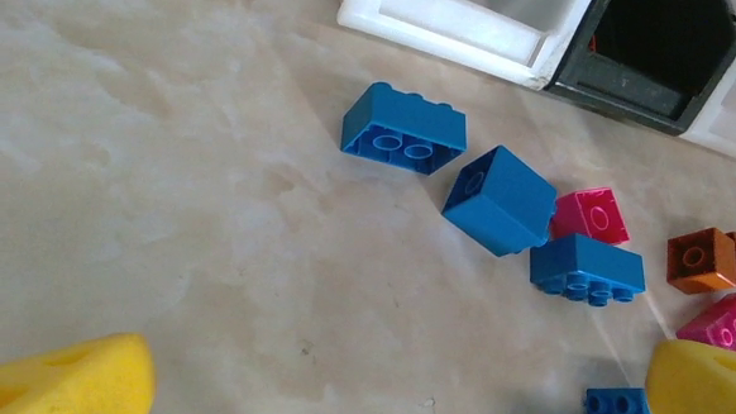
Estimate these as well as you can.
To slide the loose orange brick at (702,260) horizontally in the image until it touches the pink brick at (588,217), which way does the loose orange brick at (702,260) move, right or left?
left
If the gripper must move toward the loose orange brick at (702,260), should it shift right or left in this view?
right
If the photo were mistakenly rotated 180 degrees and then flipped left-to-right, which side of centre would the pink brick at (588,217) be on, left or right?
right
